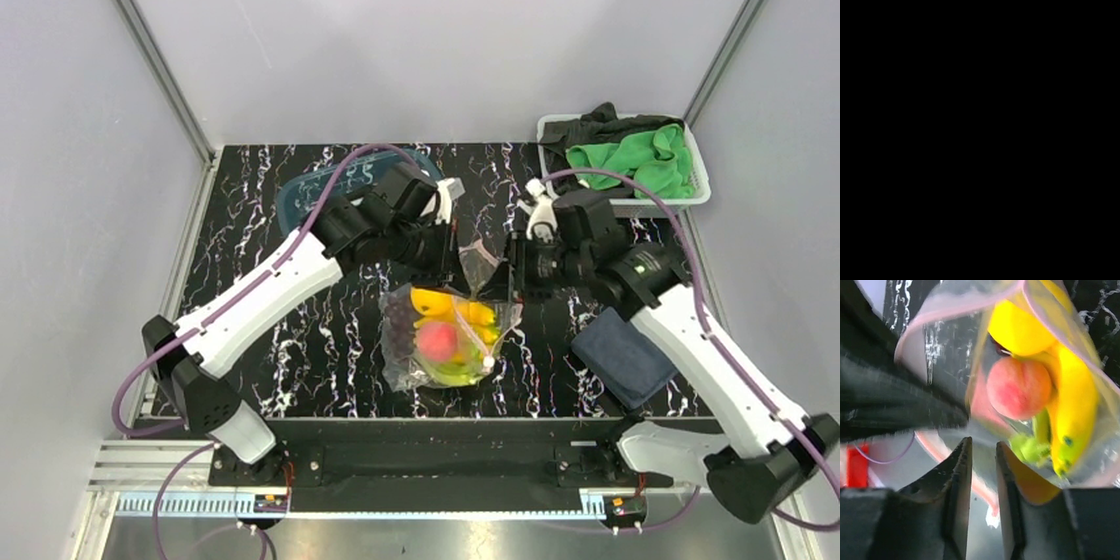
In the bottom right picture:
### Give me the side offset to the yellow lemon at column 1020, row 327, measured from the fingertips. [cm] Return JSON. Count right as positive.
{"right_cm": 3.4}

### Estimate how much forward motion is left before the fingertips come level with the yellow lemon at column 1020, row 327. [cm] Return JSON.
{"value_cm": 12.0}

